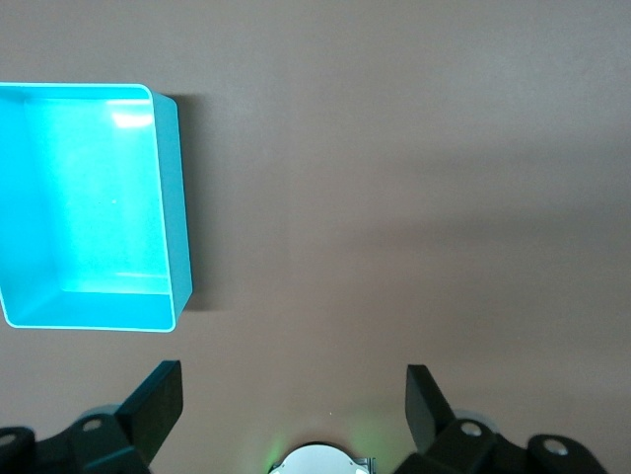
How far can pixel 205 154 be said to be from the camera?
22.00 inches

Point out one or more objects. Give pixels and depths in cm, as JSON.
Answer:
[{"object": "empty bin", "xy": [172, 197], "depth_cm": 52.6}]

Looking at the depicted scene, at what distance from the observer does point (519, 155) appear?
1.799ft

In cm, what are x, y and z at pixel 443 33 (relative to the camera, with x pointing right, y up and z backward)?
(16.6, 27.7, -50.6)

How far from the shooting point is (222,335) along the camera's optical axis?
64.3cm

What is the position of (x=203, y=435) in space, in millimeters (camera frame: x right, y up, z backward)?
(-213, -361, -704)

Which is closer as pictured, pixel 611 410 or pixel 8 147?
pixel 8 147

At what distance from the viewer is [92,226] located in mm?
595

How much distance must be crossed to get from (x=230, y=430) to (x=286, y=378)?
0.155m

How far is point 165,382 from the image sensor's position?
5.31 inches

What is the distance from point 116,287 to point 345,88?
0.477 metres

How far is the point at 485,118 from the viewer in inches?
21.05

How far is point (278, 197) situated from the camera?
0.574 meters

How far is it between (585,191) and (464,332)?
28.1 centimetres

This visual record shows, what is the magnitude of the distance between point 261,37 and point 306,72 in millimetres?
74

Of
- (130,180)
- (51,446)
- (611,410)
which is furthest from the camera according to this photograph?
(611,410)

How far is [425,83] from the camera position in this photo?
0.524m

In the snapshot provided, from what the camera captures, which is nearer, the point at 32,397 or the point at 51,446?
the point at 51,446
